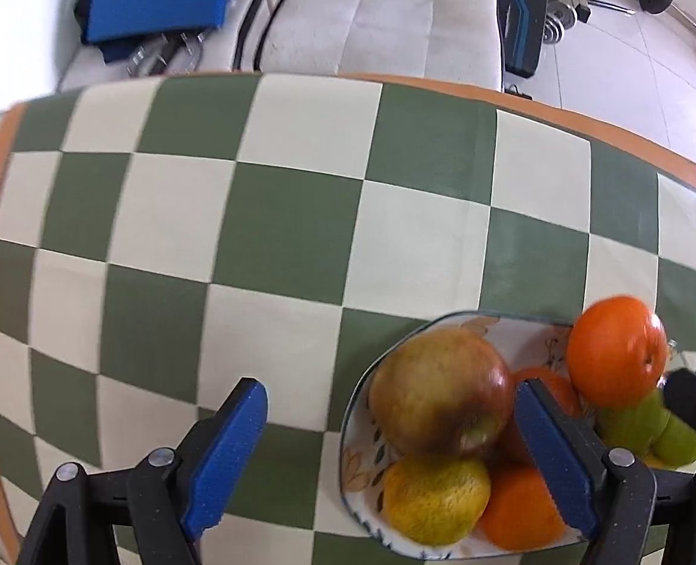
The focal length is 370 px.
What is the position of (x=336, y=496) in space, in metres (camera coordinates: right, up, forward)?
(-0.010, -0.135, 0.204)

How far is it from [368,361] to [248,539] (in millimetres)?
156

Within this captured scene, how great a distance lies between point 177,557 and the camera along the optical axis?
0.048 metres

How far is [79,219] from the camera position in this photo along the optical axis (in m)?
0.209

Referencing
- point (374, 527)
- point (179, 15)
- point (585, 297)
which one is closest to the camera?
point (374, 527)

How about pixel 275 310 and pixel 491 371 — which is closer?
pixel 491 371

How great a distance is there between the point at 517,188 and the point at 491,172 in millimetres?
21

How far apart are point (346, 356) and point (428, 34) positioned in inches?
23.76

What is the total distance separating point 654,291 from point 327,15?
0.651m

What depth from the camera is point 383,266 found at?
212 millimetres

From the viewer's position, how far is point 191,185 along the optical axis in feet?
0.693

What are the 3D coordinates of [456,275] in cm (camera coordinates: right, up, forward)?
(6.5, 0.4, 21.2)

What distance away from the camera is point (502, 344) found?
193 millimetres

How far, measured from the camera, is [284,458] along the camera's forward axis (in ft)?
0.673

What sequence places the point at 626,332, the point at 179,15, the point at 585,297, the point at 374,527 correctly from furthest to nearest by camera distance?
1. the point at 179,15
2. the point at 585,297
3. the point at 374,527
4. the point at 626,332

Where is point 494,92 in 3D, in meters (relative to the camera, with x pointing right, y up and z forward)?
(0.109, 0.148, 0.239)

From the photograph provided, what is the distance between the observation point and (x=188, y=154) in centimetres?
21.2

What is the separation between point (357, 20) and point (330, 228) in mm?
546

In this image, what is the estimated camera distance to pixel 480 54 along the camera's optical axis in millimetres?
531

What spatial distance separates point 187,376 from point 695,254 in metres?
0.418

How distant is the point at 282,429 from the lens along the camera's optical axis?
20.6 cm

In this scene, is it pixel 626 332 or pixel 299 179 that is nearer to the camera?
pixel 626 332
